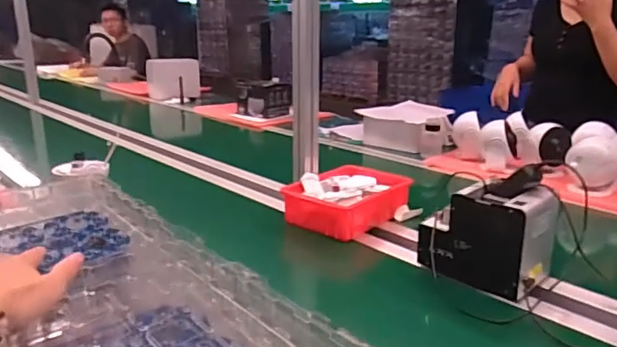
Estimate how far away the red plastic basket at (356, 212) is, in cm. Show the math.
Opposite edges: (286, 222), (413, 180)
Physical size: about 27.8 cm
Size in the image = sqrt((413 - 286)^2 + (222 - 180)^2) = 134 px
Focal length: about 510 px
Depth = focal length * physical size / size in the image = 510 * 27.8 / 134 = 105.8 cm
